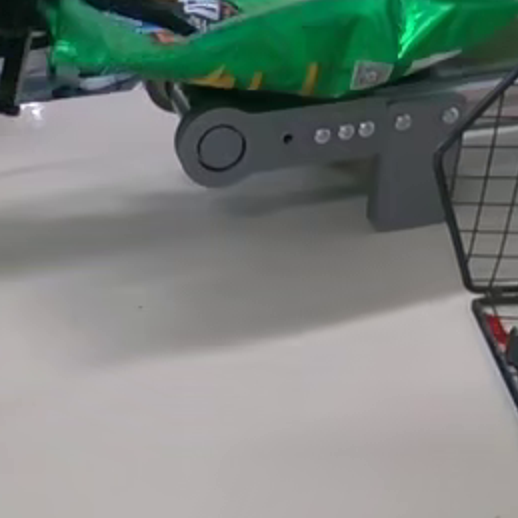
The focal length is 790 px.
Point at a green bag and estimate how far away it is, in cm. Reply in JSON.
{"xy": [345, 39], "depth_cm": 33.4}
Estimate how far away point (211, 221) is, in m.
0.424
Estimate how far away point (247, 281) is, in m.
0.375
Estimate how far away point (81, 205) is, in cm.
45.6
